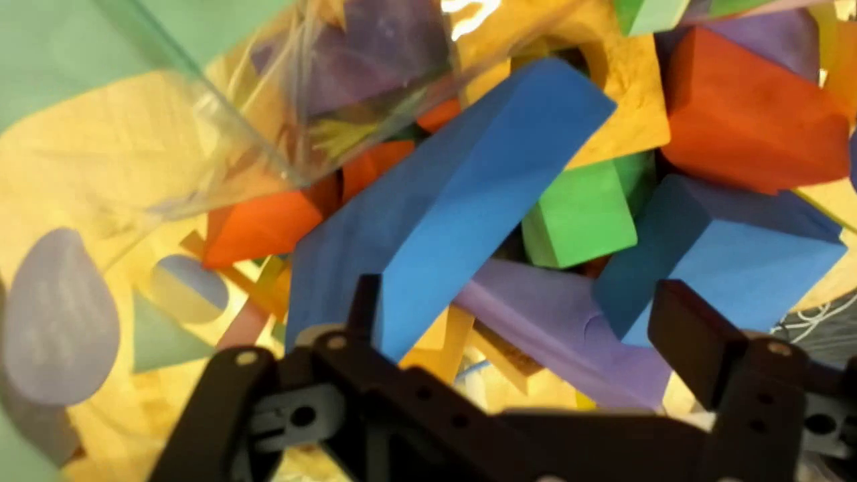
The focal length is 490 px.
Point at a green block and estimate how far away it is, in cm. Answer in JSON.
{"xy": [582, 217], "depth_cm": 21.5}
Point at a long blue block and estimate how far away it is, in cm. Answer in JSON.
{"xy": [456, 195], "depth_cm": 16.1}
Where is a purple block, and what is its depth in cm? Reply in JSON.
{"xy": [556, 321], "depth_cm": 24.8}
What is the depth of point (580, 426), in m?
0.091
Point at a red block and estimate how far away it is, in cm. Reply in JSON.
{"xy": [750, 121], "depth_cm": 19.6}
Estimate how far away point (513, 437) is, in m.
0.077
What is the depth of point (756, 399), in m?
0.090
